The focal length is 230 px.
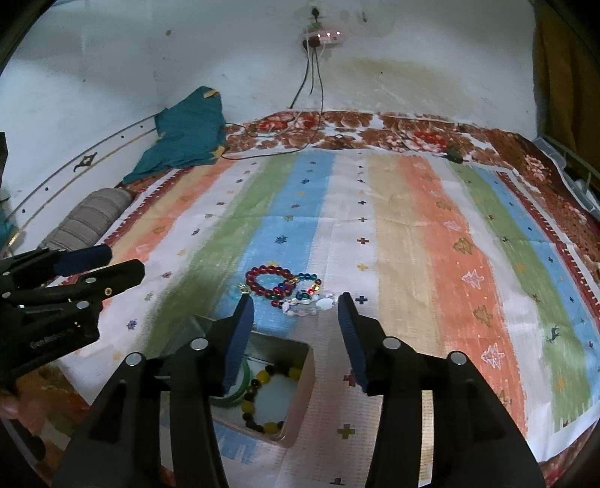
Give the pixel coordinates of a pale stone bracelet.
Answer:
(315,304)

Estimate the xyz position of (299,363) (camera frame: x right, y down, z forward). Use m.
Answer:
(-0.001, 0.119, 0.211)

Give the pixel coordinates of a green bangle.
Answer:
(244, 386)

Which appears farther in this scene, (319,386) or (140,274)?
(319,386)

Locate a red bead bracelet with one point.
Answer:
(268, 282)

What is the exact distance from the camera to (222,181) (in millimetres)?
629

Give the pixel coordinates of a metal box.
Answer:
(300, 405)

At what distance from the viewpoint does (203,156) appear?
0.811 m

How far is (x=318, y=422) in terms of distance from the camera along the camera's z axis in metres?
0.173

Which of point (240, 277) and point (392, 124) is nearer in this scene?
point (240, 277)

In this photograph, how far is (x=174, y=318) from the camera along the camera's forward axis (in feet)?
0.941

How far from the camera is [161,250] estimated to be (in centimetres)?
41.9

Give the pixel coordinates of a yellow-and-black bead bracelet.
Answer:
(266, 398)

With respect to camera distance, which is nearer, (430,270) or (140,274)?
(140,274)

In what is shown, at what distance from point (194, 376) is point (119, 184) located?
106.1 centimetres

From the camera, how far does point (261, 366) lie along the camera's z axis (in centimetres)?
23.2

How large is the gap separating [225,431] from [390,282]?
28.3cm

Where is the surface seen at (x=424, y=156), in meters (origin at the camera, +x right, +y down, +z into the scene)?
(0.421, -0.299, 0.654)

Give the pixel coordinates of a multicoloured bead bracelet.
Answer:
(309,283)

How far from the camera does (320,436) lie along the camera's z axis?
160 millimetres

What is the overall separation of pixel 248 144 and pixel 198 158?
0.210 m

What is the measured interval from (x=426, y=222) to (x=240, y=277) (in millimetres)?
353

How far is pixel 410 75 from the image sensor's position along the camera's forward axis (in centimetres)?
71.4
